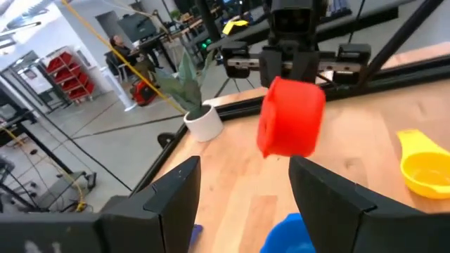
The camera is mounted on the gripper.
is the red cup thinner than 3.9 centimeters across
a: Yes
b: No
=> b
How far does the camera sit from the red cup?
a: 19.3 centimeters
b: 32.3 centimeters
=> a
